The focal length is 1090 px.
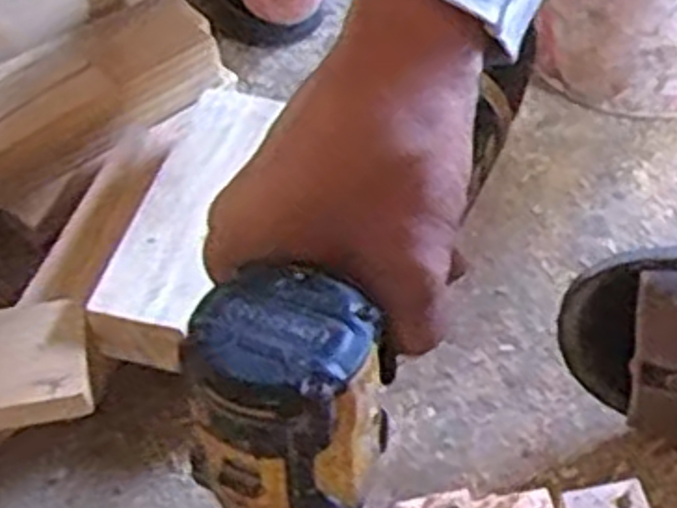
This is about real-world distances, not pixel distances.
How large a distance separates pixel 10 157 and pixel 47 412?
7.66 inches

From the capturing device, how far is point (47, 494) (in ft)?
1.974

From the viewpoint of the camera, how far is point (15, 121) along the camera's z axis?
0.698 metres

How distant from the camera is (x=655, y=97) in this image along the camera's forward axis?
0.772 m

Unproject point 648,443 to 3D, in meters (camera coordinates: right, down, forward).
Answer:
(0.169, 0.103, 0.599)

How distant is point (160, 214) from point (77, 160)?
13.1cm

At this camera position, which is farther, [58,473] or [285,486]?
[58,473]

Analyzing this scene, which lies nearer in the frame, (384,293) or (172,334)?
(384,293)

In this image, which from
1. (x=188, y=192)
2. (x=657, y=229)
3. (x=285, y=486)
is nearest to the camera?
(x=285, y=486)

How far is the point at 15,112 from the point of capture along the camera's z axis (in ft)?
2.297

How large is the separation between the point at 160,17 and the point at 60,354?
0.311 metres

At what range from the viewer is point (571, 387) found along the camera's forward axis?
0.635m

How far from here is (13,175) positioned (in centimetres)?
70.5

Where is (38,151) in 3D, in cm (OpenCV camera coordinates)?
(-19.7, -6.7, 71.0)

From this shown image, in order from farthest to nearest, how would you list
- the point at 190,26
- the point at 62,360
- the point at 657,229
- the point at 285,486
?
1. the point at 190,26
2. the point at 657,229
3. the point at 62,360
4. the point at 285,486

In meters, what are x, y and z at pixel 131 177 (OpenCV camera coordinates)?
(-0.136, -0.050, 0.713)

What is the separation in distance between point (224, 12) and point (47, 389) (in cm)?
40.1

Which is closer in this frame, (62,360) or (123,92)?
(62,360)

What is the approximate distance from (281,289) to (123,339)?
0.302 meters

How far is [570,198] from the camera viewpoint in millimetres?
735

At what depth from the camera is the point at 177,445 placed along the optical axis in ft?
2.023

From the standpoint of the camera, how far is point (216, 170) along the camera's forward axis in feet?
2.188

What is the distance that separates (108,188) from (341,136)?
15.95 inches
